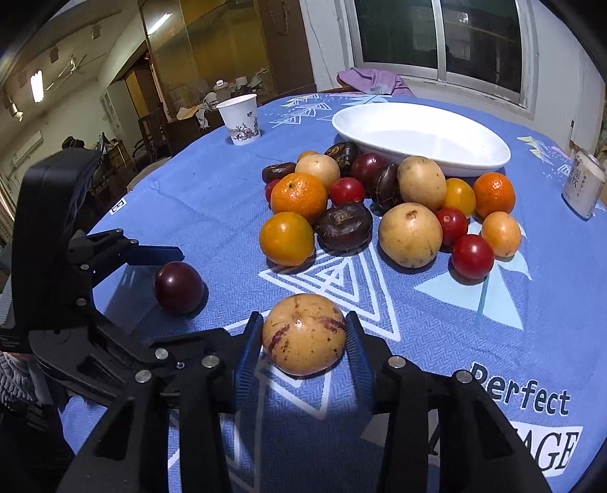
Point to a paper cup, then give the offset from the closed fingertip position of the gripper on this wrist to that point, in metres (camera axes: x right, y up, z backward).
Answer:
(240, 120), offset (-0.109, 0.269, -0.202)

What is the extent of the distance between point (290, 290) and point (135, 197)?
34.1 cm

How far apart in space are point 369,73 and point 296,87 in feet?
1.50

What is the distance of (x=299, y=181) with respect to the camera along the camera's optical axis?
17.4cm

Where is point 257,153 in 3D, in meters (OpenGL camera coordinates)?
(-0.072, 0.161, -0.325)

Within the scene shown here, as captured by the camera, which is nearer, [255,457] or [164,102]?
[255,457]

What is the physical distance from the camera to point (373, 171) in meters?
0.19

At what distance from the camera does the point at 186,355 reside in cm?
10.5

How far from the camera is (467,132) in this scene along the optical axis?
0.877 feet

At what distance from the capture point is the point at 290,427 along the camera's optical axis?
96mm

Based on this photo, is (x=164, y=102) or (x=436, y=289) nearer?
(x=436, y=289)

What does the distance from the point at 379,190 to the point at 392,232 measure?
51mm

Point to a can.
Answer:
[582,184]

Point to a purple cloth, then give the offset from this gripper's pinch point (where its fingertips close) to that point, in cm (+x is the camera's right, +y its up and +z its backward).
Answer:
[374, 82], offset (33.1, 88.5, -72.0)

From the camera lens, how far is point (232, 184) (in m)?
0.27

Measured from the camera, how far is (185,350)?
0.11 metres

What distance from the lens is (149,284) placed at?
180mm

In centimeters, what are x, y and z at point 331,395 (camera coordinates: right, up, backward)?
(1.4, -7.1, -10.6)

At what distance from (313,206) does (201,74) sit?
208.4cm

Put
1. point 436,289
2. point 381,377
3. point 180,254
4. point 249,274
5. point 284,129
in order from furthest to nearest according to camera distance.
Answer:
1. point 284,129
2. point 180,254
3. point 249,274
4. point 436,289
5. point 381,377

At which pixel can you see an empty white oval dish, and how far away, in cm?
[421, 138], 27.7 cm
